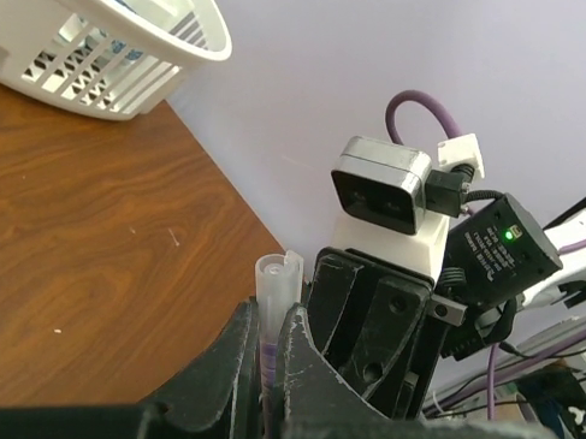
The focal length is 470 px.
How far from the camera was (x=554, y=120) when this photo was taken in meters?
0.680

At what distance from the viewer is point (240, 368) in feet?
0.301

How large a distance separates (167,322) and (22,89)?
28.9 cm

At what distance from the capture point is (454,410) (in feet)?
2.706

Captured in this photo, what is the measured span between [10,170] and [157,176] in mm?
204

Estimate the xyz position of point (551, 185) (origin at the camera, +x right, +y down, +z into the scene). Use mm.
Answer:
(392, -51, 705)

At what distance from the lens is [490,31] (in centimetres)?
67.1

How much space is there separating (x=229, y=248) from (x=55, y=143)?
0.842ft

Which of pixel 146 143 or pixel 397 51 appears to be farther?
pixel 397 51

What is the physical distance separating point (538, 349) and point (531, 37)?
0.484 meters

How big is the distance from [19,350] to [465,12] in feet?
2.238

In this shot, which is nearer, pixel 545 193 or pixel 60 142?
pixel 60 142

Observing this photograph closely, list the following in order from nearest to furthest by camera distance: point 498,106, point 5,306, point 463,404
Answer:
point 5,306, point 498,106, point 463,404

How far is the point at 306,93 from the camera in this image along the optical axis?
30.40 inches

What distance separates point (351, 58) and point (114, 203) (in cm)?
42.8

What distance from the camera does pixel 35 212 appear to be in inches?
17.08

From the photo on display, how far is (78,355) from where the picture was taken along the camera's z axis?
38.2 cm

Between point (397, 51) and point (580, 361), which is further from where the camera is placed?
point (580, 361)

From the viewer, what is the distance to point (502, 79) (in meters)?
0.684

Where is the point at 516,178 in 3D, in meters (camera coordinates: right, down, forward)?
(0.344, -0.062, 0.716)

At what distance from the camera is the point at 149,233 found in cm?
54.5

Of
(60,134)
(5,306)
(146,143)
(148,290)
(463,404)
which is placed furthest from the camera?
(463,404)

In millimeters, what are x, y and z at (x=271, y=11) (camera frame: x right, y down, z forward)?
(-34, -329, 752)
